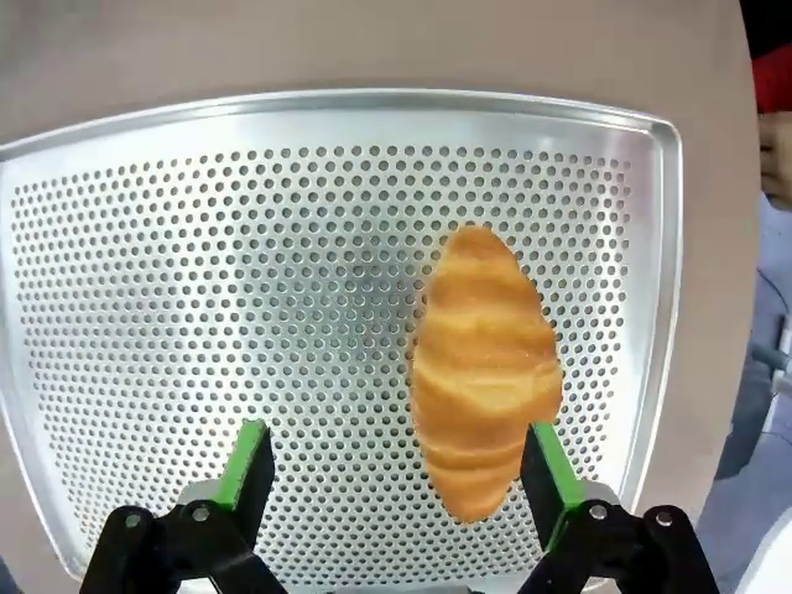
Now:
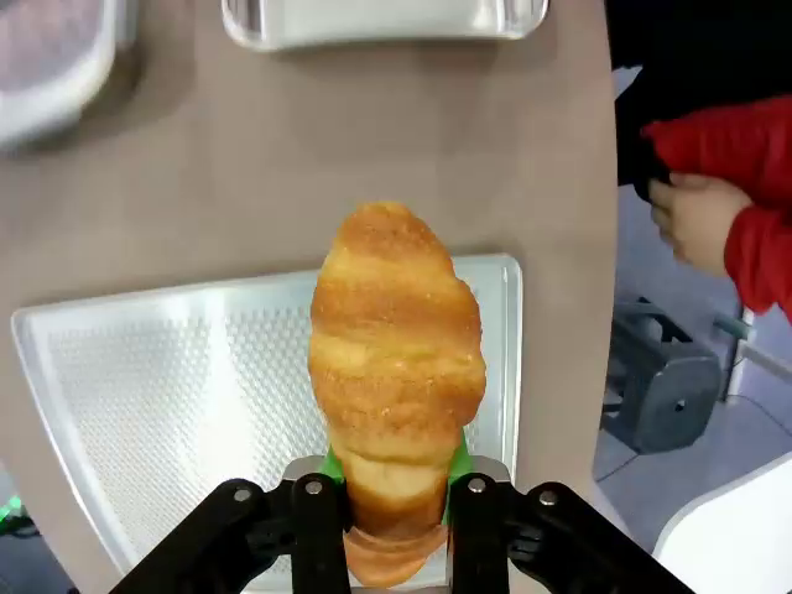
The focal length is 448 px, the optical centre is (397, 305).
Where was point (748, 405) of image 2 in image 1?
[778, 440]
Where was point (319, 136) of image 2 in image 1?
out of view
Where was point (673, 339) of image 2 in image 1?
hidden
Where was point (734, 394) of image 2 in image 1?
[766, 430]
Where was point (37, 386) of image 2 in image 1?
out of view
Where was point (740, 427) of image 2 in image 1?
[769, 466]
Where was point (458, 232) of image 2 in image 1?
[602, 79]
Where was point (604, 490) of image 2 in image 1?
hidden
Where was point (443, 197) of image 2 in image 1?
[583, 36]
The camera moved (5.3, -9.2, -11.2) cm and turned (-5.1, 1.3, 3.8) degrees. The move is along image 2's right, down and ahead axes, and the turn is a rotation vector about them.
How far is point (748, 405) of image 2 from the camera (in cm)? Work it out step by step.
Match in image 1: (778, 440)
Lens distortion: too large to triangulate
Depth ≈ 152.0 cm
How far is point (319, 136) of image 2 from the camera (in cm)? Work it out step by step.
Match in image 1: out of view, so can't triangulate
Depth ≈ 27.2 cm
